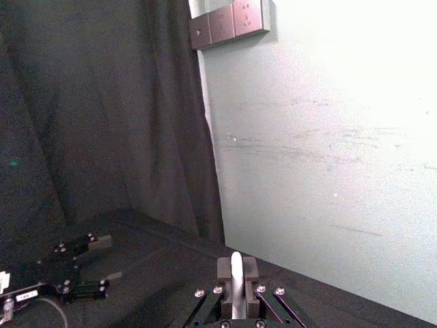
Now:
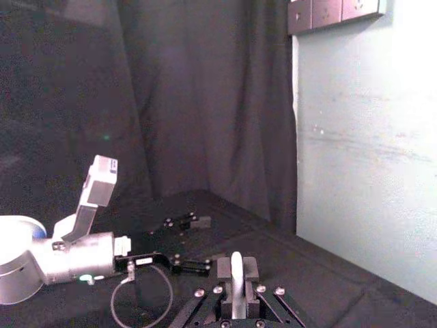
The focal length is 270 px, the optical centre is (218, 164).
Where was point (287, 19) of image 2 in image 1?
[190, 35]
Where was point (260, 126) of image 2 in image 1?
[176, 138]
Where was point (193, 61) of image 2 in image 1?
[97, 78]
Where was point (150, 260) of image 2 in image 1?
[35, 292]
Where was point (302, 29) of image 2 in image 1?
[203, 44]
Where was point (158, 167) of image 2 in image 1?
[69, 191]
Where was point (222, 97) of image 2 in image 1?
[133, 112]
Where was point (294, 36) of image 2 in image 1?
[199, 51]
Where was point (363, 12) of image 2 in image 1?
[251, 29]
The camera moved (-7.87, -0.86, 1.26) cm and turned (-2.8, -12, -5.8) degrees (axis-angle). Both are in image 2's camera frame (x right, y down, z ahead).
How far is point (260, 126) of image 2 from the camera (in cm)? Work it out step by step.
In image 1: (176, 138)
Lens distortion: small
Corrected for the turn = (176, 138) rotated by (2.8, 12, 5.8) degrees = (236, 124)
Parallax in x = 236 − 260 = -24 px
Pixels from centre = 236 − 218 = 18 px
Depth = (focal length × move right − pixels from centre × move ahead) / parallax = (270 × (-7.87) − 18 × 1.26) / (-24) = (-2124.9 − 22.68) / (-24) = -2147.58 / (-24) = 89.5 cm
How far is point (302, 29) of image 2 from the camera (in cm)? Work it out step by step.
In image 1: (203, 44)
Lens distortion: small
Corrected for the turn = (203, 44) rotated by (2.8, 12, 5.8) degrees = (274, 28)
Parallax in x = 274 − 302 = -28 px
Pixels from centre = 274 − 218 = 56 px
Depth = (focal length × move right − pixels from centre × move ahead) / parallax = (270 × (-7.87) − 56 × 1.26) / (-28) = (-2124.9 − 70.56) / (-28) = -2195.46 / (-28) = 78.4 cm
